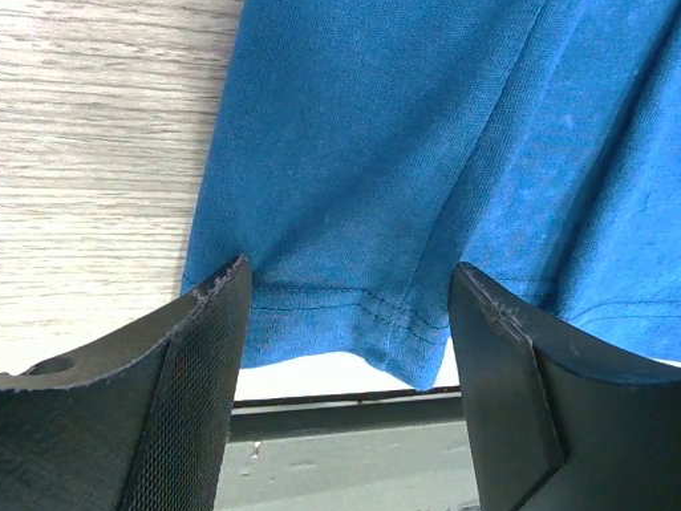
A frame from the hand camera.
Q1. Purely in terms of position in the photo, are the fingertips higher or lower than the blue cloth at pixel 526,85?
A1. lower

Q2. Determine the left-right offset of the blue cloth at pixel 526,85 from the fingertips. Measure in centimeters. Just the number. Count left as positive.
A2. -4.8

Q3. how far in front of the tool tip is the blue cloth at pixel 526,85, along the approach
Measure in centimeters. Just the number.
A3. 3.6

